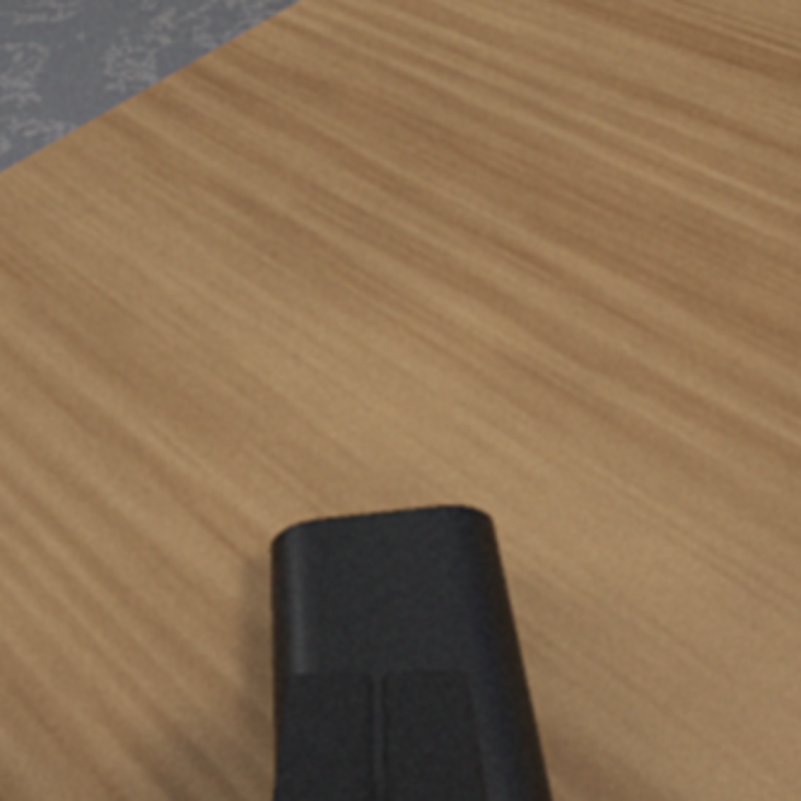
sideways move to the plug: right 6 mm
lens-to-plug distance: 120 mm
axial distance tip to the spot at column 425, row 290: 125 mm
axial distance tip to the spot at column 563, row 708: 40 mm
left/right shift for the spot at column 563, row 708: right 32 mm
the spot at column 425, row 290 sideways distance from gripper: right 13 mm
